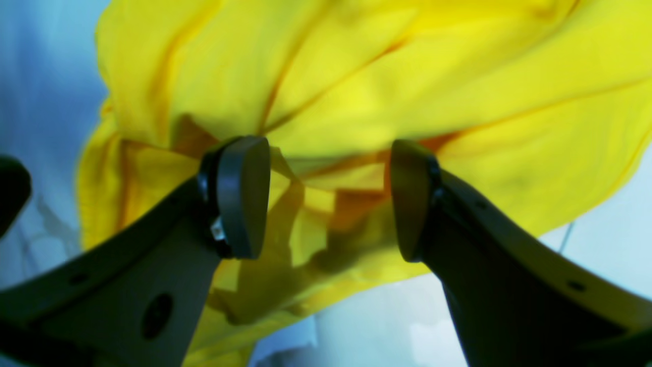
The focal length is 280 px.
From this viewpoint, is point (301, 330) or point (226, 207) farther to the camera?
point (301, 330)

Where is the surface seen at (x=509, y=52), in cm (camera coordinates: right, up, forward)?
(8.8, 6.3, 13.3)

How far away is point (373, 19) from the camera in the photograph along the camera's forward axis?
132mm

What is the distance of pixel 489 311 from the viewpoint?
0.216ft

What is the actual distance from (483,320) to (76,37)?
310mm

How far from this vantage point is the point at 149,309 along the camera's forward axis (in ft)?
0.21

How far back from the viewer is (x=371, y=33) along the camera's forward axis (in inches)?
5.23

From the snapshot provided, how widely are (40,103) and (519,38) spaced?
0.34 m

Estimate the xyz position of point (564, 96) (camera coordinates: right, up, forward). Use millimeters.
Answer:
(102, 38, 119)

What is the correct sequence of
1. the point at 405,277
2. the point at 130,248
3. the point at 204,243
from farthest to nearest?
1. the point at 405,277
2. the point at 204,243
3. the point at 130,248

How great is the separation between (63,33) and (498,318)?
326mm

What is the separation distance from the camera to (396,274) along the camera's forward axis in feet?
0.54

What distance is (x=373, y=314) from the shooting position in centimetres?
18.0

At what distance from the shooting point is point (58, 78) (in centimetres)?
22.1

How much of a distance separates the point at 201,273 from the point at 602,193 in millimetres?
188

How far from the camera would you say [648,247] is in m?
0.14

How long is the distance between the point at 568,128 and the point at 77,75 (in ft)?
1.06

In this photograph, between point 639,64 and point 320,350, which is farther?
point 320,350

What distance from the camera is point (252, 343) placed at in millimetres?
198

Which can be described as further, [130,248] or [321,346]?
[321,346]

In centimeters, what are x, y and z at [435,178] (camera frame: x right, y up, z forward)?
(3.3, 0.2, 8.4)

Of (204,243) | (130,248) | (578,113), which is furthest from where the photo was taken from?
(578,113)
